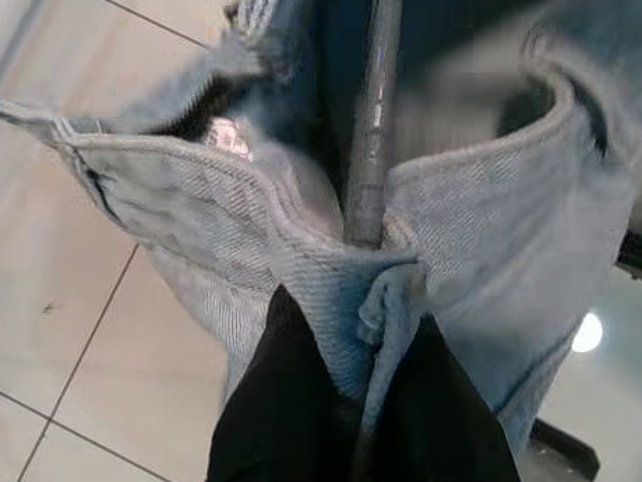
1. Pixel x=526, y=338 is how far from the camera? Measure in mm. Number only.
130
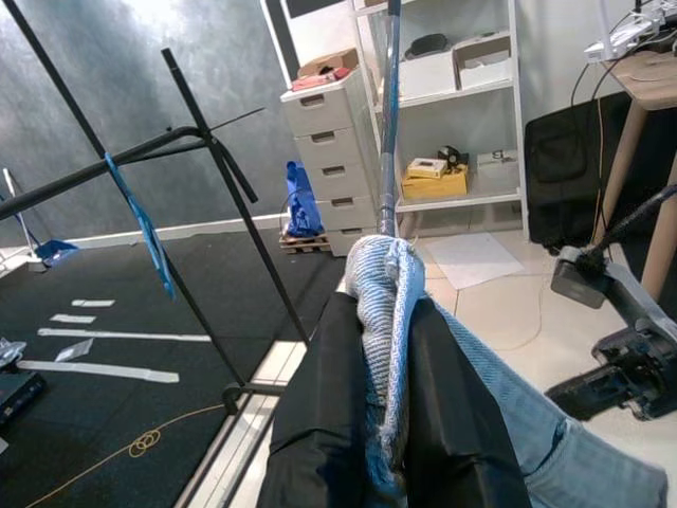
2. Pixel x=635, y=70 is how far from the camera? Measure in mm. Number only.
939
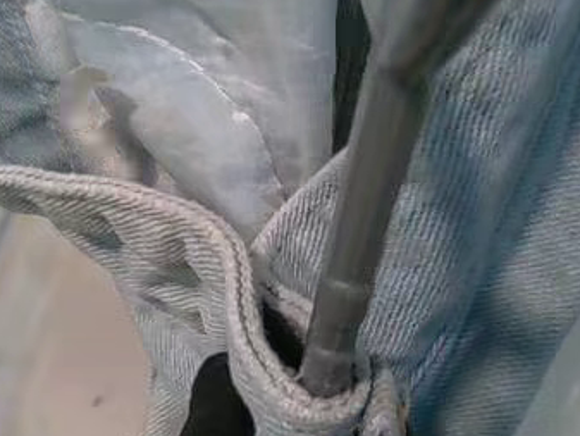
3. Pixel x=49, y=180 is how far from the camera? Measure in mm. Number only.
101
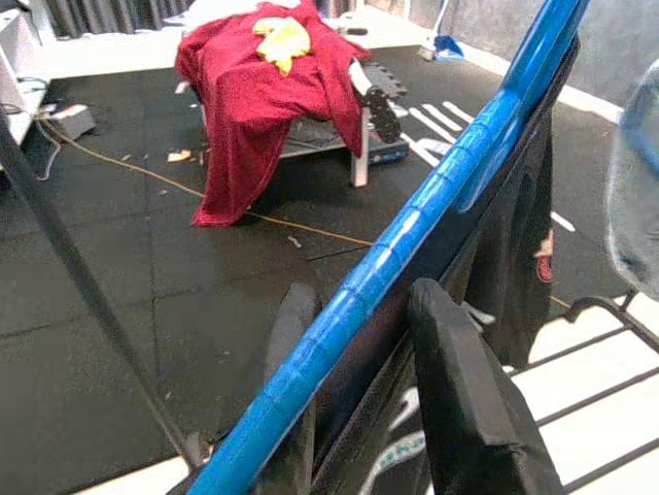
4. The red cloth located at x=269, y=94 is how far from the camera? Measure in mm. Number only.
1133
